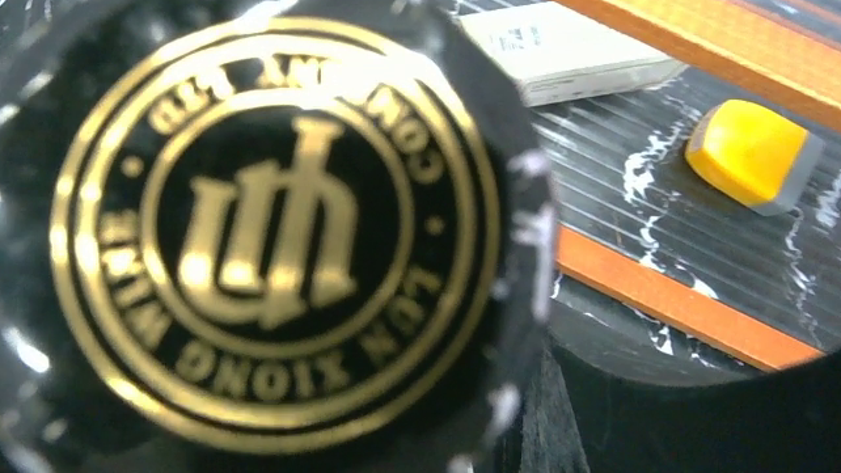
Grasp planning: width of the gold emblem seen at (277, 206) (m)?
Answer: Around 0.048 m.
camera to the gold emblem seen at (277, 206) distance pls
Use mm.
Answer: Around 62 mm.
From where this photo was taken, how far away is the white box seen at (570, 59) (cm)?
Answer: Around 24.8 cm.
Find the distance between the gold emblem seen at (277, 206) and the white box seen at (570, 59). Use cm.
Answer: Around 22.2 cm.
